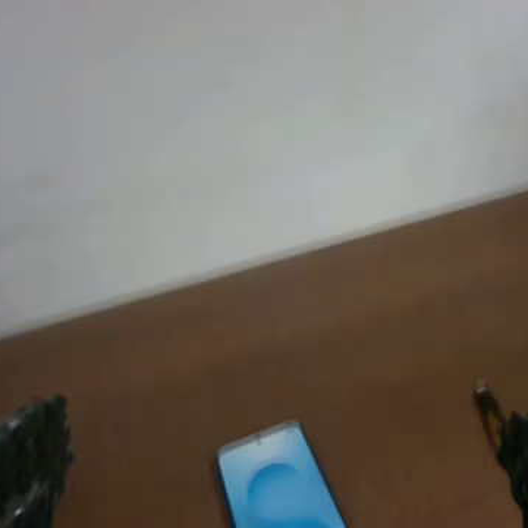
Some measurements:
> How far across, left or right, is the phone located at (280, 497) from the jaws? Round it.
Left 1 cm
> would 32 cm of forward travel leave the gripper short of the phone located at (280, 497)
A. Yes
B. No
B
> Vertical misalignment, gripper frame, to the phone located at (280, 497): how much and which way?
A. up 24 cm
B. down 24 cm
B
